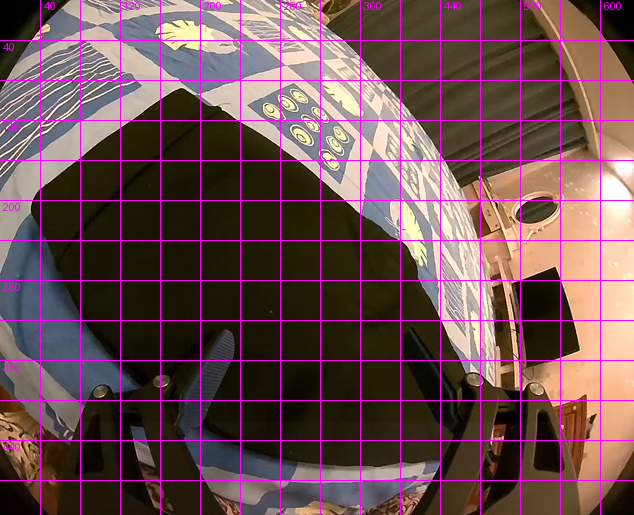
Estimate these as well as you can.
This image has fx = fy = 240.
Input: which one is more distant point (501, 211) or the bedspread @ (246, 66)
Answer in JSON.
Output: {"estimate": "point (501, 211)"}
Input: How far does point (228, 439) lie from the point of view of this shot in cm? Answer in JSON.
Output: {"estimate_cm": 10.0}
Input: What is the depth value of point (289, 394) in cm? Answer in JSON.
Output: {"estimate_cm": 13.2}
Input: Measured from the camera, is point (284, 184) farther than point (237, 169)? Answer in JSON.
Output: {"estimate": true}
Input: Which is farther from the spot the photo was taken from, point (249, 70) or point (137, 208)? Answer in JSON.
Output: {"estimate": "point (249, 70)"}
